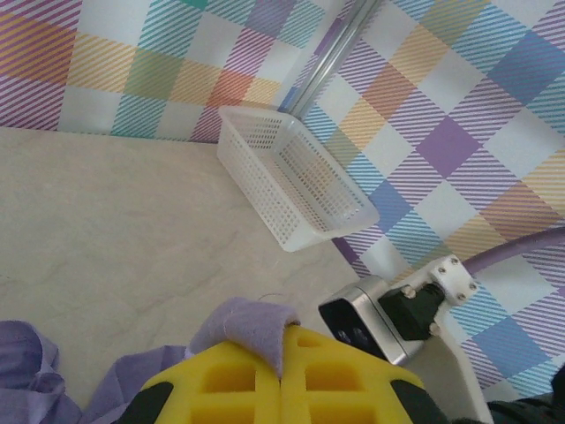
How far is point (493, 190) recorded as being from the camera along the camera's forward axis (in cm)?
62.6

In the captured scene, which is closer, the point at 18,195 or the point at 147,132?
the point at 18,195

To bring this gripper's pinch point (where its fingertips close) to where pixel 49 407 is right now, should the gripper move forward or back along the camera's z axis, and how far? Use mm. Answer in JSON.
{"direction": "forward", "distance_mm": 211}

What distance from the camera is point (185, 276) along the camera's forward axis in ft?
1.659

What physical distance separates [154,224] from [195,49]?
31.6 cm

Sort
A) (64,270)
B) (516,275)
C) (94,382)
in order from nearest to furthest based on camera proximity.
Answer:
(94,382)
(64,270)
(516,275)

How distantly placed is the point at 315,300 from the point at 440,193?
330 millimetres

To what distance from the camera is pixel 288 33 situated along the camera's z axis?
69.6 centimetres

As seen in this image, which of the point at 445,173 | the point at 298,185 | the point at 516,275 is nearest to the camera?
the point at 516,275

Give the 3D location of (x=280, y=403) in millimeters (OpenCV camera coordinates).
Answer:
(0, 32, 58)

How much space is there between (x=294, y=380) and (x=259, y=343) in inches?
0.45

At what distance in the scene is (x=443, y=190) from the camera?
2.245ft

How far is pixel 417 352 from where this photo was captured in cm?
15.3

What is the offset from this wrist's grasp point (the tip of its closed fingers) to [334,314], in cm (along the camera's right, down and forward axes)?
(2.8, 1.7, 8.6)

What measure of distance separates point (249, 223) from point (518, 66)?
54.2 centimetres

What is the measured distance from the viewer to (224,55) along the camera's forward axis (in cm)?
65.0

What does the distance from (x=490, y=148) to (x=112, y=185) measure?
0.656 meters

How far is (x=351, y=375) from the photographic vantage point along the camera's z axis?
0.070 metres

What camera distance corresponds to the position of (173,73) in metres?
0.617

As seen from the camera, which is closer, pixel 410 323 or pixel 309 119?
pixel 410 323

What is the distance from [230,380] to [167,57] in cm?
62.2

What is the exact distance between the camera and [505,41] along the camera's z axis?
59.0 cm

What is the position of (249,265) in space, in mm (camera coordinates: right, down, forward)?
(-48, 88, 589)

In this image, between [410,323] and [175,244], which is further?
[175,244]

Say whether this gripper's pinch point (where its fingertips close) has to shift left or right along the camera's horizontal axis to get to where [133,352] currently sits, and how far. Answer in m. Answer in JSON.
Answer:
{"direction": "left", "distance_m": 0.166}

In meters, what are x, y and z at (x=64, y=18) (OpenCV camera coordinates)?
(-0.284, -0.260, 0.459)

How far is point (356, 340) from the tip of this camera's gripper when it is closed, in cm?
8.9
